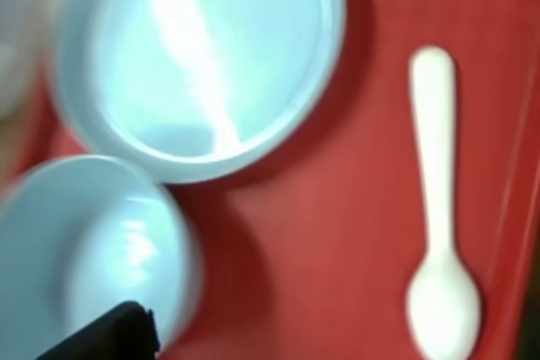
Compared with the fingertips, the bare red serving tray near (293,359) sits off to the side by 22 mm to the left.
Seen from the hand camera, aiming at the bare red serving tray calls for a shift down.
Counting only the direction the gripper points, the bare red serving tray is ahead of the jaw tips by 136 mm.
